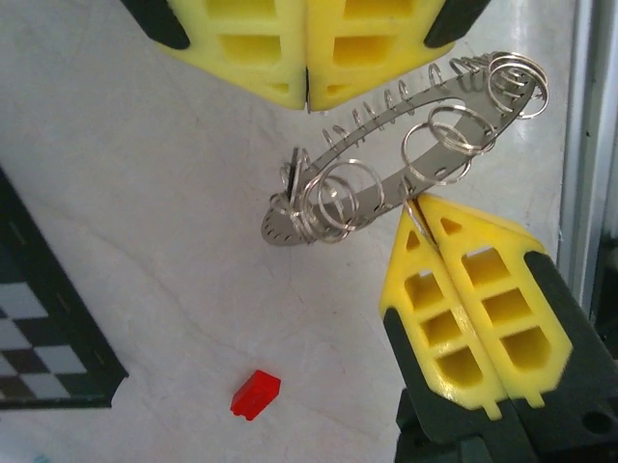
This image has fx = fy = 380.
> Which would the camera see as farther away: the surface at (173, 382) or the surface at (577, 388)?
surface at (173, 382)
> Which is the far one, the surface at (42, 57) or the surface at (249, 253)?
surface at (249, 253)
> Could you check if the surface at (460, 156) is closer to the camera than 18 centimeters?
Yep.
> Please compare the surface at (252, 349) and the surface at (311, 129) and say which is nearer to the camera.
surface at (311, 129)
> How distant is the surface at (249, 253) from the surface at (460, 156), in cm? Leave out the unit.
24.8
